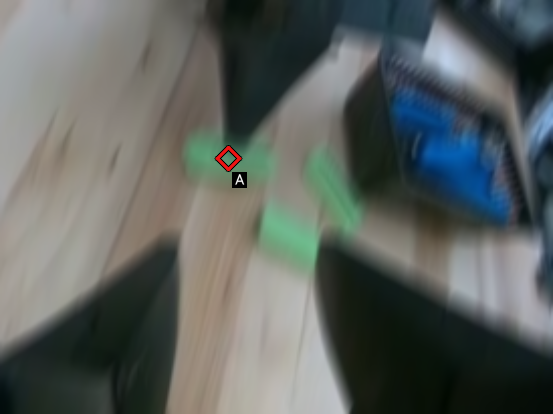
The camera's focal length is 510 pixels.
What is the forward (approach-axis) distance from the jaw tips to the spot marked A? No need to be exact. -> 7 in
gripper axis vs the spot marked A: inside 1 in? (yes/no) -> no
